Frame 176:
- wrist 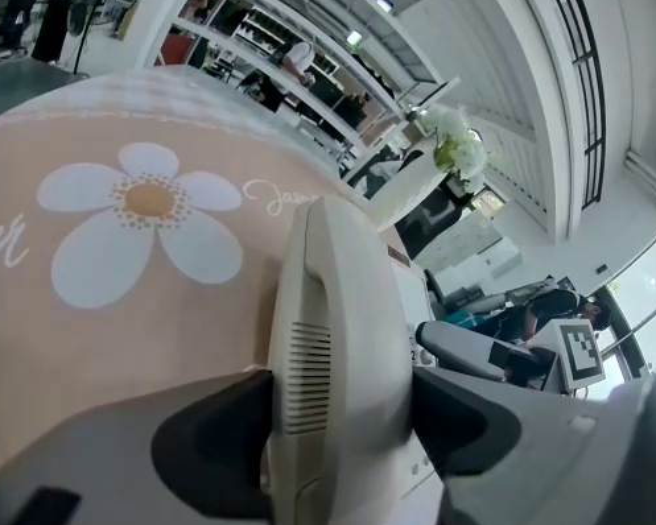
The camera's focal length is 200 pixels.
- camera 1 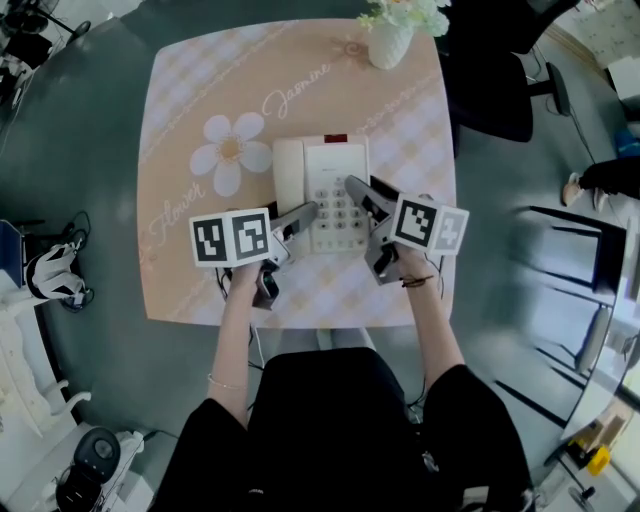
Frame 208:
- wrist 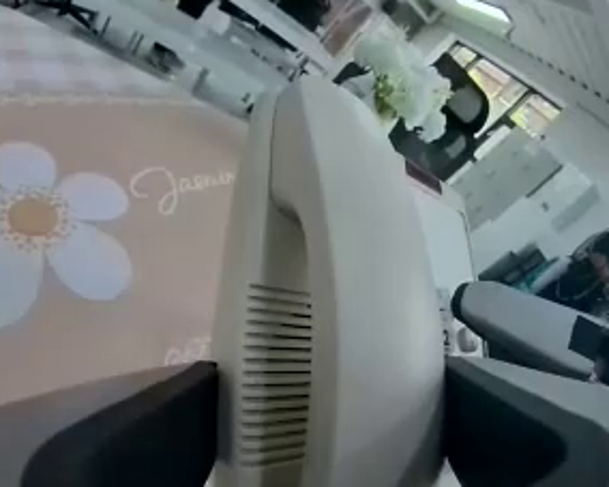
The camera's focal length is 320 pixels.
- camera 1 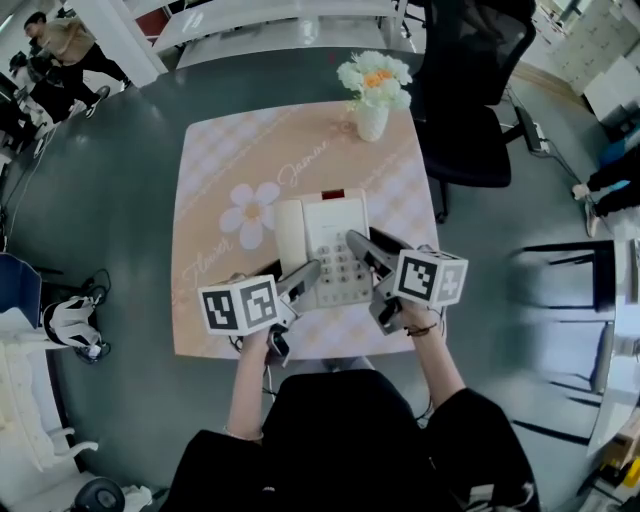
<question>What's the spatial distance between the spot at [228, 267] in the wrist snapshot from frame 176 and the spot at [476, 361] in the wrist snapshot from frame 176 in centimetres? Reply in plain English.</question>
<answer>The spot at [228, 267] in the wrist snapshot from frame 176 and the spot at [476, 361] in the wrist snapshot from frame 176 are 19.9 cm apart.</answer>
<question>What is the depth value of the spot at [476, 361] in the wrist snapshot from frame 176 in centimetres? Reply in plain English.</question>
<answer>From where the picture was taken, the spot at [476, 361] in the wrist snapshot from frame 176 is about 11.3 cm away.</answer>
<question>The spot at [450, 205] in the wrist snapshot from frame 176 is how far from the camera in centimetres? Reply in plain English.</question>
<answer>In camera coordinates, the spot at [450, 205] in the wrist snapshot from frame 176 has a depth of 100.0 cm.</answer>
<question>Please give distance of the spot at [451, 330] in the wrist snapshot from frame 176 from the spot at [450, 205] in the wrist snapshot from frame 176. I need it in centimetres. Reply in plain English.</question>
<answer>A string stretched from the spot at [451, 330] in the wrist snapshot from frame 176 to the spot at [450, 205] in the wrist snapshot from frame 176 would measure 112.1 cm.</answer>
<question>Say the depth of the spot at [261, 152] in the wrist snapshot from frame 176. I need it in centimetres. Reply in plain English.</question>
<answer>The scene depth at the spot at [261, 152] in the wrist snapshot from frame 176 is 28.6 cm.</answer>
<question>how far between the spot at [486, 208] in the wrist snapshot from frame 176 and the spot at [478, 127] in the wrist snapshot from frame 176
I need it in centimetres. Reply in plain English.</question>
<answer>The distance of the spot at [486, 208] in the wrist snapshot from frame 176 from the spot at [478, 127] in the wrist snapshot from frame 176 is about 161.6 cm.</answer>
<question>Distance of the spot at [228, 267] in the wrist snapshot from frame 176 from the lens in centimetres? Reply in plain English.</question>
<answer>The depth of the spot at [228, 267] in the wrist snapshot from frame 176 is 14.5 cm.</answer>
